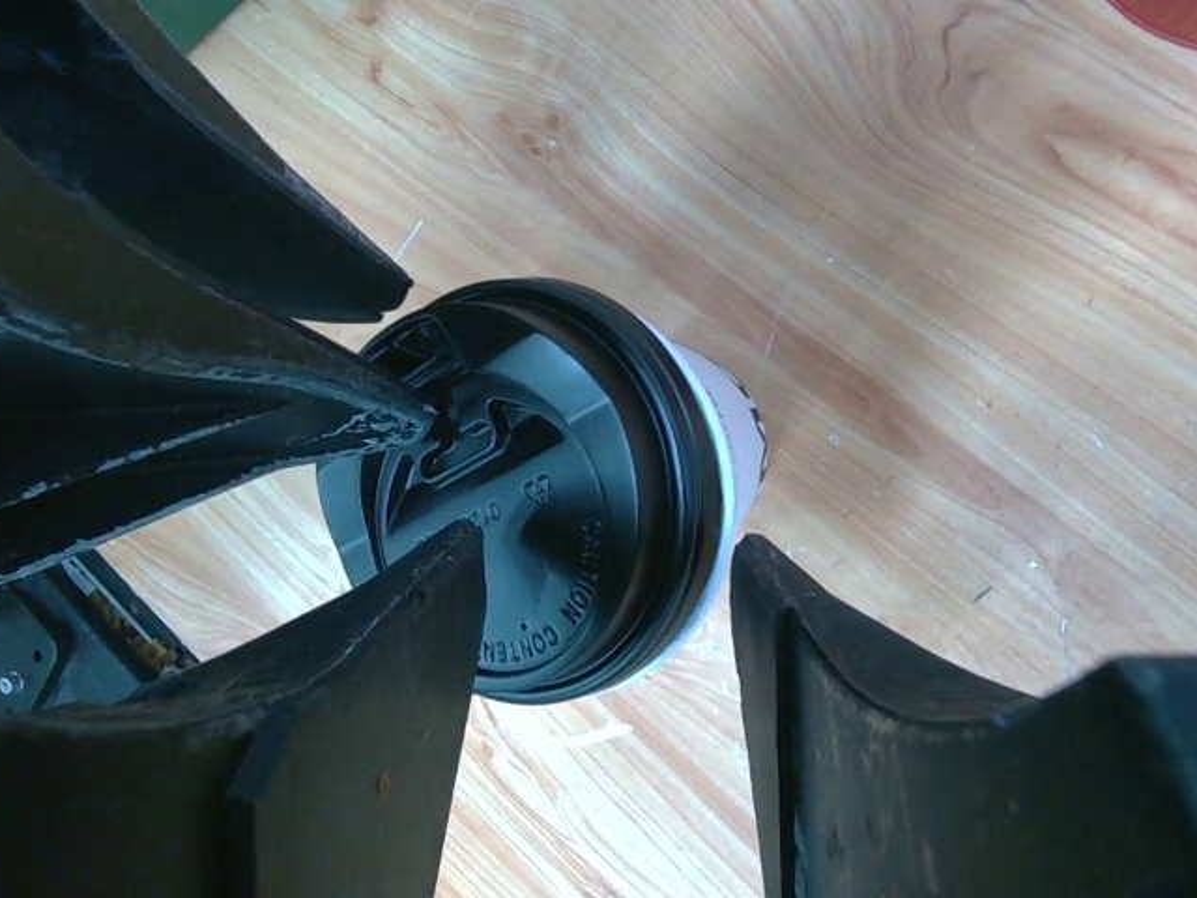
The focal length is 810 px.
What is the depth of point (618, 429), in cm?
14.7
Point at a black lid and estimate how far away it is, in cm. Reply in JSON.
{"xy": [565, 457], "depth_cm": 15.3}
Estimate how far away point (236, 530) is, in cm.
34.5
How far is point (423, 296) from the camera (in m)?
0.303
